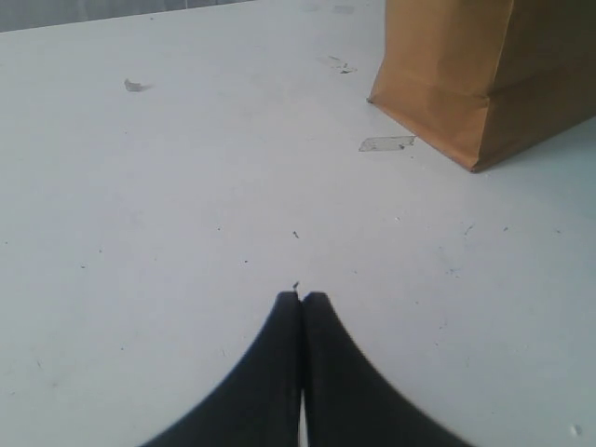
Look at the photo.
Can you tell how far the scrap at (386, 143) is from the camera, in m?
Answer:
0.400 m.
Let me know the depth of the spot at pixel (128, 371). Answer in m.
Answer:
0.241 m.
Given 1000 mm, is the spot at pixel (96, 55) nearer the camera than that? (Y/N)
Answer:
Y.
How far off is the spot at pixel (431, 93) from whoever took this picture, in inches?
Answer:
14.7 in.
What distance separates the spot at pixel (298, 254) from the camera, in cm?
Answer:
30.3 cm.
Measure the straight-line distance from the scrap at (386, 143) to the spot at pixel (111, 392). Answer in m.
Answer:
0.282 m.
